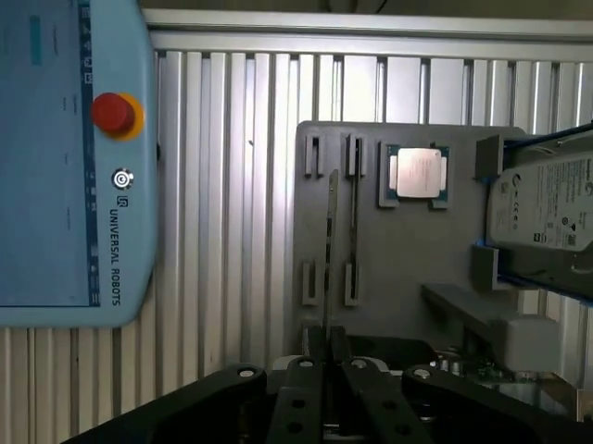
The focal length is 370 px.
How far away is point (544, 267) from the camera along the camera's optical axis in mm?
250

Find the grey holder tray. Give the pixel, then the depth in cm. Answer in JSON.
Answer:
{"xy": [408, 268], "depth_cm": 32.8}

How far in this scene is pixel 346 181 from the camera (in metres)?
0.325

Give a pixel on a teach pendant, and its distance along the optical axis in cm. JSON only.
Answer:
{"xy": [75, 157], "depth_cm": 29.6}

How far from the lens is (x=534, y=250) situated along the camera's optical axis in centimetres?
26.0

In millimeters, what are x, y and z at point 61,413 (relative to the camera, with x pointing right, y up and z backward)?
(-220, -177, -339)

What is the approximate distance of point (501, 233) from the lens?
0.981 ft

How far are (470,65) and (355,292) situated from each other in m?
0.236

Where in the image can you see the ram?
(329, 251)

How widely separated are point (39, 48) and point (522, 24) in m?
0.416

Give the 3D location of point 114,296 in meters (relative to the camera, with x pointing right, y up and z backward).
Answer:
(-0.149, -0.058, -0.298)

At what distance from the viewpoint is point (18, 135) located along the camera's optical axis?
29.8cm

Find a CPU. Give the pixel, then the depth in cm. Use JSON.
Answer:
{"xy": [417, 172], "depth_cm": 31.1}

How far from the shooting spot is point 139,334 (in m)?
0.339

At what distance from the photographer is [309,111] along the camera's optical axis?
33.1 cm

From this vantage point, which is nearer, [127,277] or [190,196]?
[127,277]

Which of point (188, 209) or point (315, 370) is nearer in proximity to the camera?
point (315, 370)

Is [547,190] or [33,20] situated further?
[33,20]

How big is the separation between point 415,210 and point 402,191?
0.026m

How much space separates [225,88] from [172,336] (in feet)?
0.768

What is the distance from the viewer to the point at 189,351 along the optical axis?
1.108 feet
